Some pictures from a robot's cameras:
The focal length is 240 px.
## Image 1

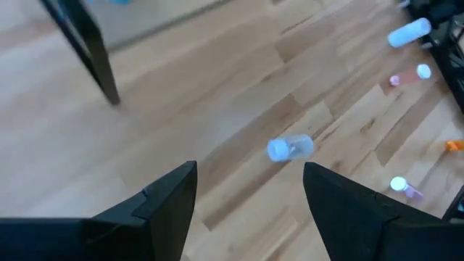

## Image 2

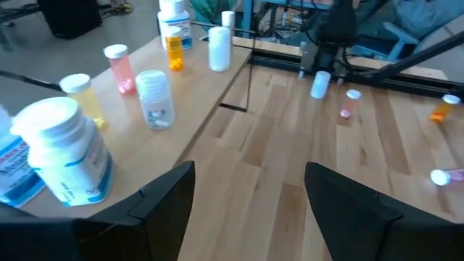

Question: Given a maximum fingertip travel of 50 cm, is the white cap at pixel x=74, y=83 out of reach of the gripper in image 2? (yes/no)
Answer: no

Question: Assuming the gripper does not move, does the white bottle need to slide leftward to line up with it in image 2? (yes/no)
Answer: no

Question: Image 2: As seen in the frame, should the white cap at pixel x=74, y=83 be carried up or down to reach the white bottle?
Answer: down

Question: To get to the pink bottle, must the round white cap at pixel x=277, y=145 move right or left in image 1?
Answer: right

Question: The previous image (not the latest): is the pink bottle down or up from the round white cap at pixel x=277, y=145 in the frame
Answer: down

